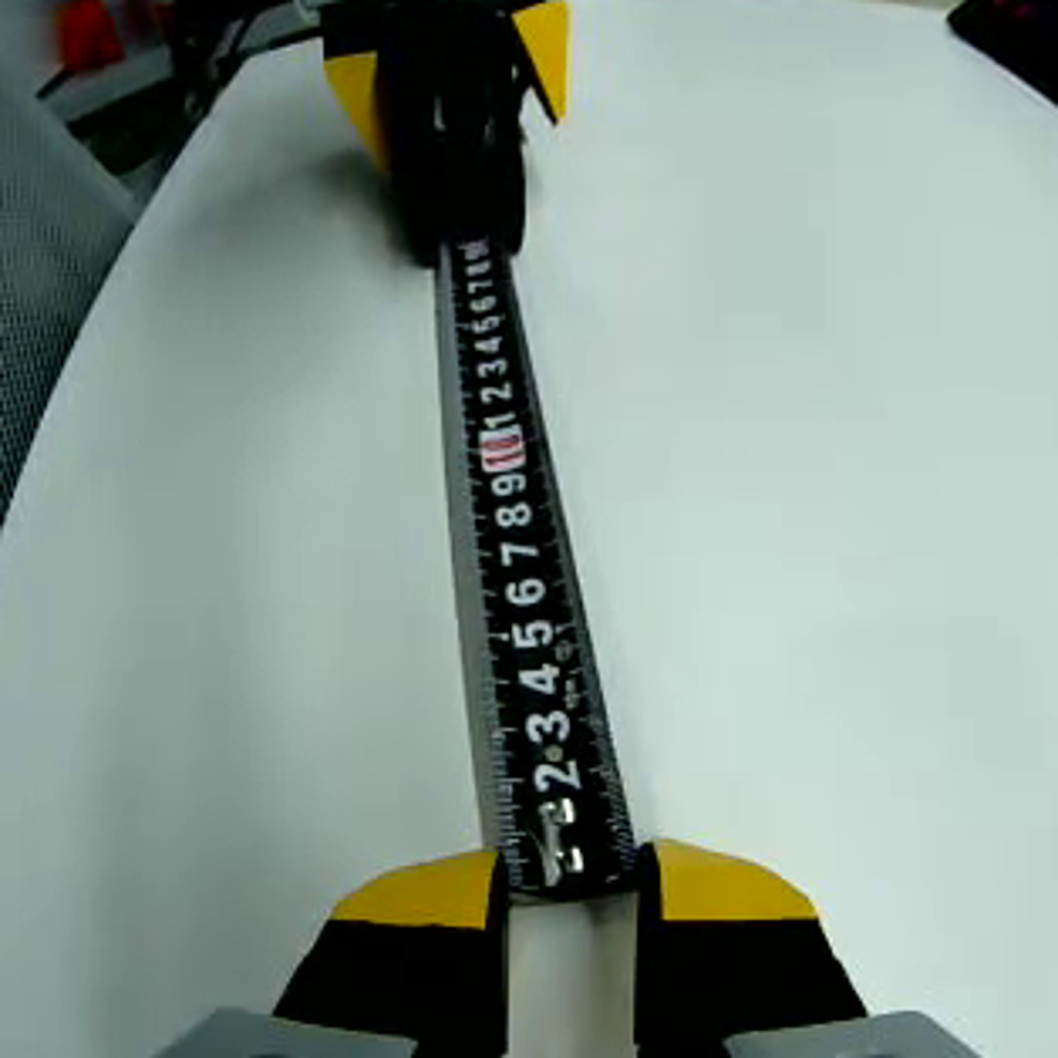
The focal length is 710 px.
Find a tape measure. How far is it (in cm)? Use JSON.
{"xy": [554, 817], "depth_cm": 11.8}
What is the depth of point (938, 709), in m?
0.133
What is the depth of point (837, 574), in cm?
15.3
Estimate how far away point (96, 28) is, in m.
0.826
